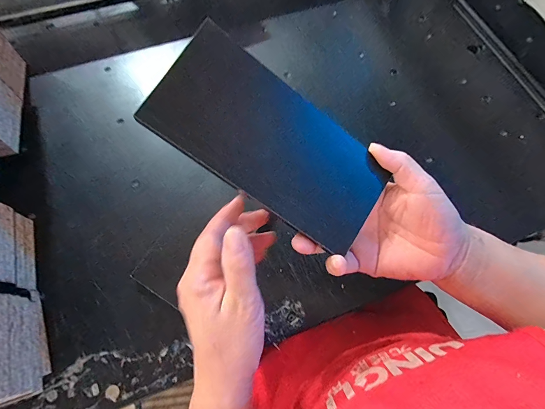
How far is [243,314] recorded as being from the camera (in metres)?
0.214

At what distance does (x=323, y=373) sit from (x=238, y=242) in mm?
248

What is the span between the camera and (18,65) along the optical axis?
461 millimetres

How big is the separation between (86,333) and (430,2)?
29.71 inches

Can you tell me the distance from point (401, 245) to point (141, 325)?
11.20 inches

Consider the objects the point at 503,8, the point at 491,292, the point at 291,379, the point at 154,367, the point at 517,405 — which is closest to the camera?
the point at 517,405

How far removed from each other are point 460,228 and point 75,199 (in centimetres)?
43.4

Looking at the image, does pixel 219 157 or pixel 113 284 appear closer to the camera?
pixel 219 157

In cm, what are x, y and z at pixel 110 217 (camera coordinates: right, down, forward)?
(-20.4, 1.7, 38.7)

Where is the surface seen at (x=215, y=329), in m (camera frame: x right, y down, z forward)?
(-0.040, 0.087, 0.214)

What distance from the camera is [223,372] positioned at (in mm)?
210

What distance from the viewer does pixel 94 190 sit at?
0.400m

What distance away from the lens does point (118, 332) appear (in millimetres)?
335

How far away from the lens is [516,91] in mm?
504

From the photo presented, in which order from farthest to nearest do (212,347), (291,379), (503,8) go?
(503,8), (291,379), (212,347)

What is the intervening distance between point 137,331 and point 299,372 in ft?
0.704

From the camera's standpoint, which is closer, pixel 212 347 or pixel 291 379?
pixel 212 347

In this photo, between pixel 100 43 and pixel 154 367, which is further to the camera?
pixel 100 43

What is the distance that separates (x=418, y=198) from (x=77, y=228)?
38.2cm

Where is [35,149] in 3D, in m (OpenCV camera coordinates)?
(-0.331, -0.076, 0.427)

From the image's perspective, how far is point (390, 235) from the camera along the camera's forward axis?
270mm

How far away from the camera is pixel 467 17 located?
21.42 inches

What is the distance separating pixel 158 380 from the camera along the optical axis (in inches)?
12.58
